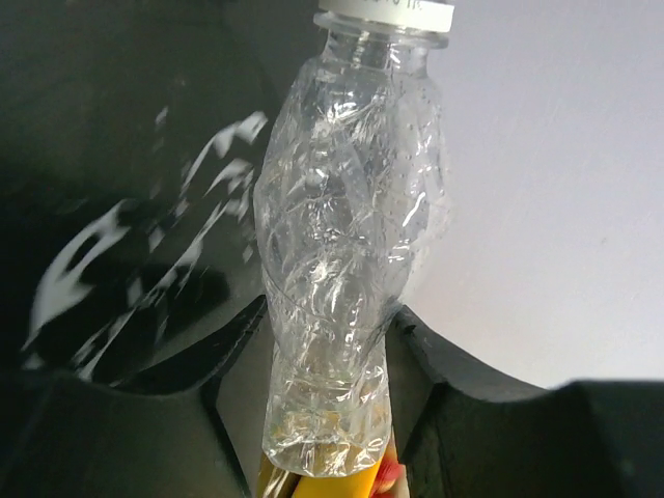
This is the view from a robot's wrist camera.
<question>Does the spot at pixel (206, 375) sit beyond the 4 cm mark from the camera?</question>
<answer>yes</answer>
<question>Q: distance between the spot at pixel (447, 312) and the spot at pixel (197, 226) in centimetres? Number only.</question>
<answer>31</answer>
<question>How far do you reckon the spot at pixel (103, 39) is from the spot at pixel (469, 150) in centimetres? Number only.</question>
<answer>22</answer>
<question>Give me the range from the camera to the spot at pixel (447, 312). In centimetres, please. Number only.</question>
<answer>38</answer>
<question>Which is nearer to the camera, would you say: the spot at pixel (469, 150) or the spot at pixel (103, 39)?</question>
<answer>spot at pixel (103, 39)</answer>
<question>From the viewpoint of this shot, is the spot at pixel (113, 379) under 4 cm away?</question>
<answer>no</answer>
<question>Say the depth of the spot at pixel (228, 112). In centimetres, please. Number only.</question>
<answer>10</answer>
<question>How far is the spot at pixel (113, 379) to the spot at pixel (228, 112) in centimetres? Number only.</question>
<answer>7</answer>
